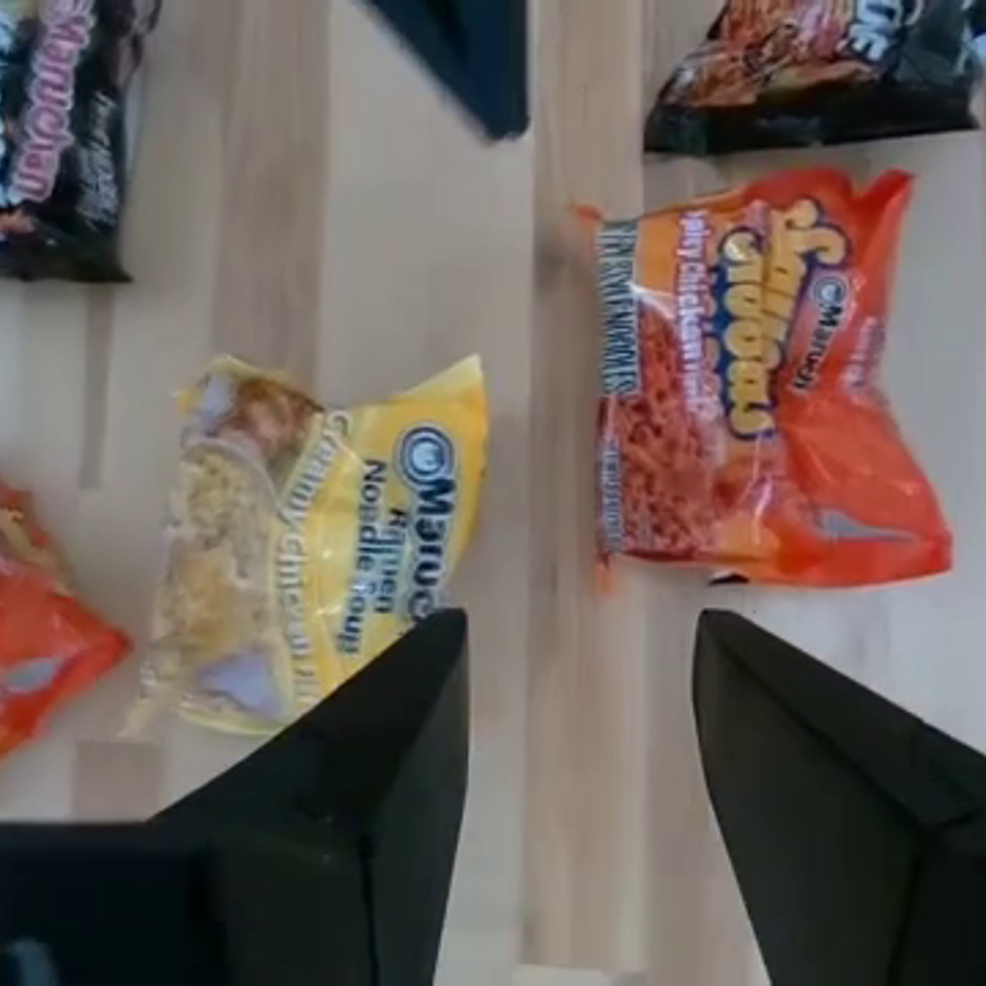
Query: Which way should the yellow Creamy Chicken packet at pixel <321, 505> slide to get closer to the centre of the photo, left or right?
Result: Right.
Query: If you sort the yellow Creamy Chicken packet at pixel <321, 505> and the dark packet at pixel <1, 154> by negative x ascending, which is at index 0, the yellow Creamy Chicken packet at pixel <321, 505> or the dark packet at pixel <1, 154>?
Result: The yellow Creamy Chicken packet.
Query: If the dark packet at pixel <1, 154> and the red-orange packet at pixel <768, 488> were packed in a box in reverse order from how the photo shows them, which side would the red-orange packet at pixel <768, 488> be on, right or left?
Result: Left.
